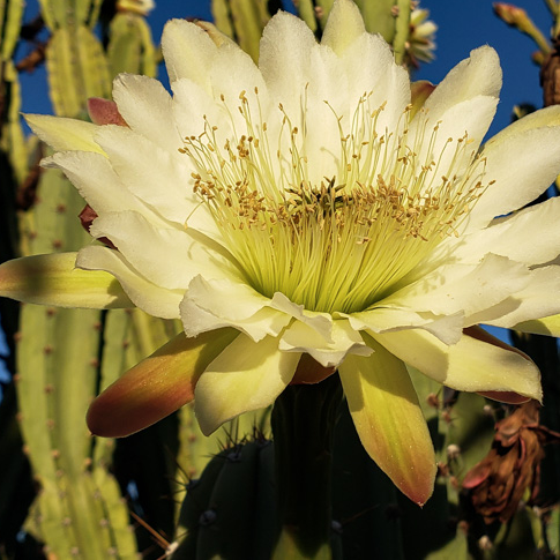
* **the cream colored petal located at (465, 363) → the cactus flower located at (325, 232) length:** 2 in.
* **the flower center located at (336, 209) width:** 3 in.
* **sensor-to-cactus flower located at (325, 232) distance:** 9 in.
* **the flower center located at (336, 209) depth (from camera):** 9 in.
